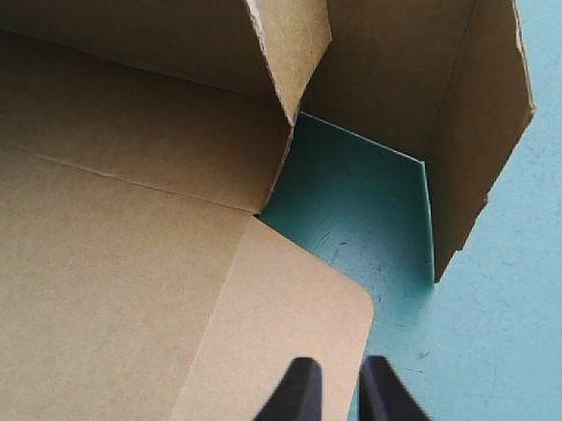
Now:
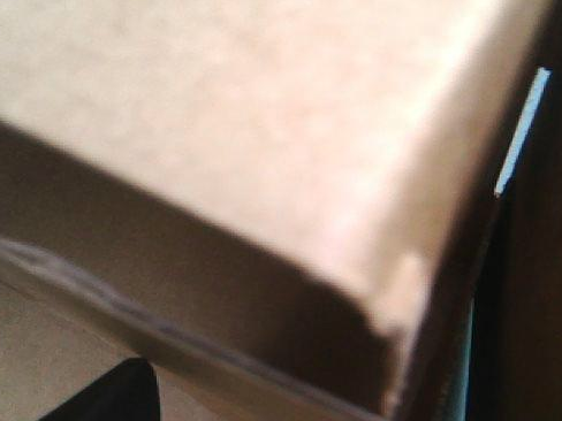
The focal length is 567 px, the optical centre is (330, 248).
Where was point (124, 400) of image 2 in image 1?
on the gripper
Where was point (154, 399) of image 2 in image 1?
on the gripper
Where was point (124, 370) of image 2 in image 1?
on the gripper
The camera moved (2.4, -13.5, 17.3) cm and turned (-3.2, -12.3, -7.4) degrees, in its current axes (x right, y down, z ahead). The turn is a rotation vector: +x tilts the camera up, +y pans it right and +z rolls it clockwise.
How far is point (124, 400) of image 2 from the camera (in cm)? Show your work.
Match in image 1: it moves with the camera, so can't triangulate
Depth by eye ~ 10.4 cm
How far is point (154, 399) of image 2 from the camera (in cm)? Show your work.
Match in image 1: it moves with the camera, so can't triangulate
Depth by eye ~ 12.0 cm
